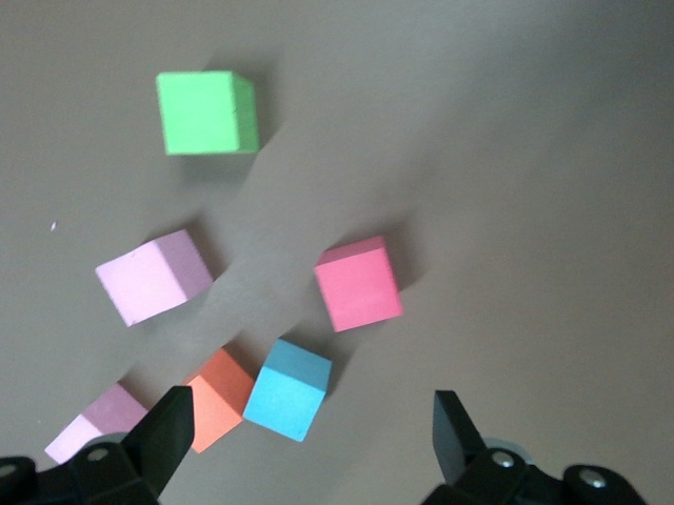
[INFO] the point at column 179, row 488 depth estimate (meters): 0.471
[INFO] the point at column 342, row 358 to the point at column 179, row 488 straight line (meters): 0.258
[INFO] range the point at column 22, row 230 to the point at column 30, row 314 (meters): 0.091
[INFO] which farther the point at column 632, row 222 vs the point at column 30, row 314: point at column 30, row 314
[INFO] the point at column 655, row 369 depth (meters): 0.396
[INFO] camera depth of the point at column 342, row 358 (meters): 0.419
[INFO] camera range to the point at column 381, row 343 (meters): 0.413
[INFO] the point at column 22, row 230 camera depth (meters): 0.414
